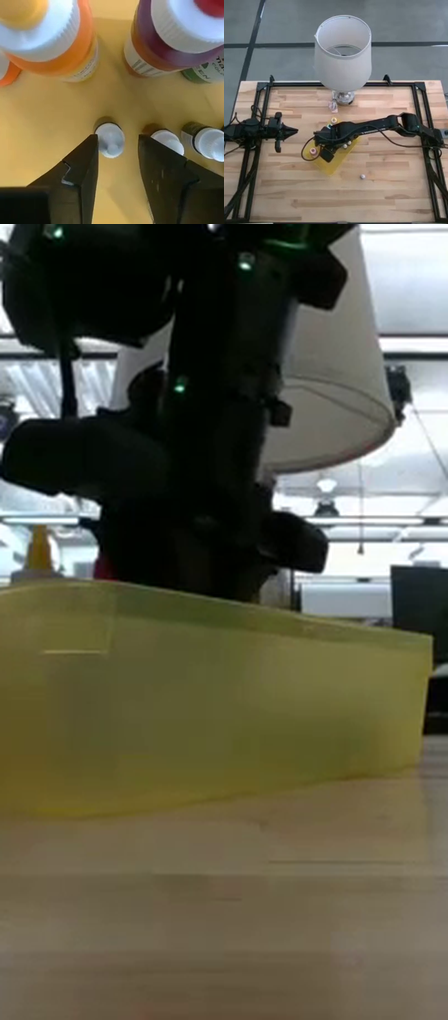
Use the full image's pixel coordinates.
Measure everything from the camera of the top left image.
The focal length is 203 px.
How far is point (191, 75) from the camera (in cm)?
13.2
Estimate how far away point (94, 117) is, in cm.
15.0
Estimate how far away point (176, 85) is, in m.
0.147
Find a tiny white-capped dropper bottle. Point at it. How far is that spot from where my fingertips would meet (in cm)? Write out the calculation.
Where the fingertips would meet: pixel (122, 146), depth ≈ 10.9 cm
Tiny white-capped dropper bottle: pixel (109, 137), depth ≈ 12.2 cm
Forward = object depth - fingertip depth = 12.2 - 10.9 = 1.3 cm
Right of the fingertips ≈ -0.7 cm
Down from the fingertips ≈ -0.4 cm
Straight-line distance = sqrt(forward^2 + right^2 + down^2) = sqrt(1.3^2 + (-0.7)^2 + (-0.4)^2) = 1.5 cm
